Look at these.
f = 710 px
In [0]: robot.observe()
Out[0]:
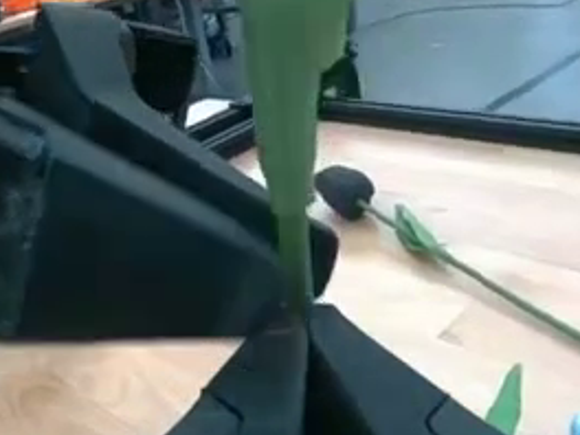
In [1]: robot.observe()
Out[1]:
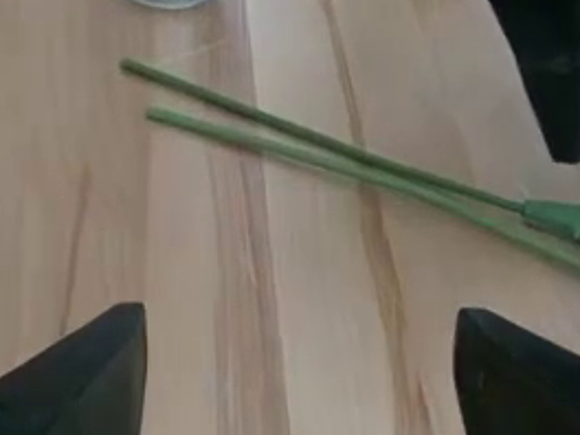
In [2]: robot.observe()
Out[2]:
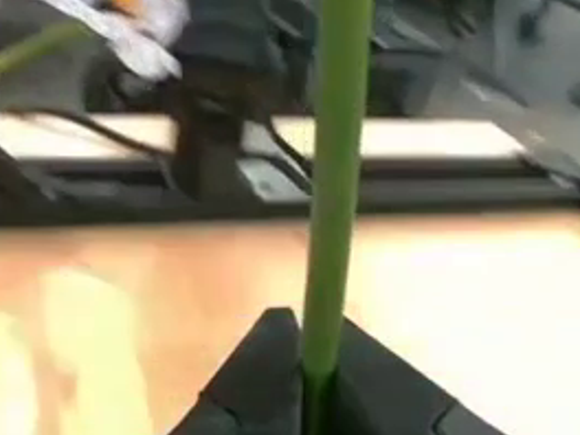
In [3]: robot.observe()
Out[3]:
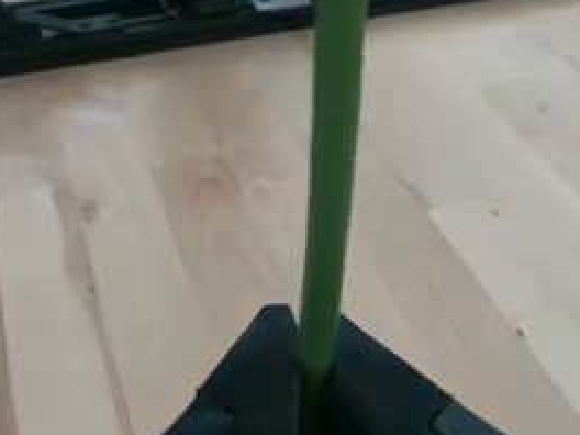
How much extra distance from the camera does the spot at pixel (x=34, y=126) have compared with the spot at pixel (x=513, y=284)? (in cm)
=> 7.1 cm
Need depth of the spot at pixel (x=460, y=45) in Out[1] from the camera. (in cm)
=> 37.8 cm
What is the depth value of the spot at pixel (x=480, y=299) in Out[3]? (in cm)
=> 36.5 cm
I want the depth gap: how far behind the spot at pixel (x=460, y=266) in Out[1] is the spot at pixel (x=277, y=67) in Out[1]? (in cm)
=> 5.5 cm
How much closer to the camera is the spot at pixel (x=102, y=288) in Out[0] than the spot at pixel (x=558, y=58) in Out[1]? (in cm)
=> 16.2 cm
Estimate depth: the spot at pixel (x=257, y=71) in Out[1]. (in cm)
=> 33.2 cm
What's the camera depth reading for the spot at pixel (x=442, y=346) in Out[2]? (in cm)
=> 46.2 cm
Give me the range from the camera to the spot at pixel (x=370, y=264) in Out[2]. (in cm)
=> 52.6 cm
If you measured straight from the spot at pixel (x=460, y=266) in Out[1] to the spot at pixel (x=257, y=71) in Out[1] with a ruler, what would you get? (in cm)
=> 12.9 cm
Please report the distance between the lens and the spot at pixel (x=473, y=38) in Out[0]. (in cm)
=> 414.9 cm
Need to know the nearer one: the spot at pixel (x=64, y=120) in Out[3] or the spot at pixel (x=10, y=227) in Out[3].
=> the spot at pixel (x=10, y=227) in Out[3]
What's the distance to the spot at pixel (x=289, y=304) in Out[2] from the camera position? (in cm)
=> 46.9 cm
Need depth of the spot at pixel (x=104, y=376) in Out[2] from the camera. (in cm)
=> 38.2 cm
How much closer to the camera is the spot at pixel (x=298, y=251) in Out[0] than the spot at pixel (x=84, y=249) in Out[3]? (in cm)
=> 26.8 cm
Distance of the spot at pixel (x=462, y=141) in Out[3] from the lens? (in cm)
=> 45.9 cm
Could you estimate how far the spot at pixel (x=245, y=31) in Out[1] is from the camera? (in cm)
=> 35.0 cm
